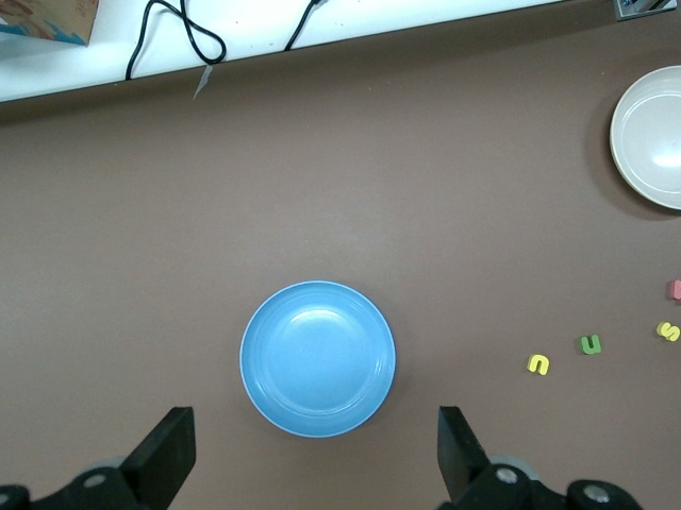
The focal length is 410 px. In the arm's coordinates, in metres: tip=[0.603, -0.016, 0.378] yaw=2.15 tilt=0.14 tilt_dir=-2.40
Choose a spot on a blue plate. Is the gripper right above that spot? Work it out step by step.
Blue plate: at (317, 347)
Spot straight below the gripper: (343, 322)
Offset right in the image ≈ -0.034 m
Offset up in the image ≈ -0.032 m
Image right, in the arm's axes = (cos(yaw), sin(yaw)) = (cos(2.15), sin(2.15)) = (-0.547, 0.837)
Image up, in the arm's axes = (-sin(yaw), cos(yaw)) = (-0.837, -0.547)
Move = offset right · image right + offset up · image up = -0.034 · (-0.547, 0.837) + (-0.032) · (-0.837, -0.547) = (0.045, -0.011) m
Goal = tip + move = (0.603, -0.016) + (0.045, -0.011) = (0.648, -0.027) m
Distance to move = √(0.045² + (-0.011)²) = 0.046 m
Lined up (within 0.02 m)? 0.046 ≥ 0.02, so no
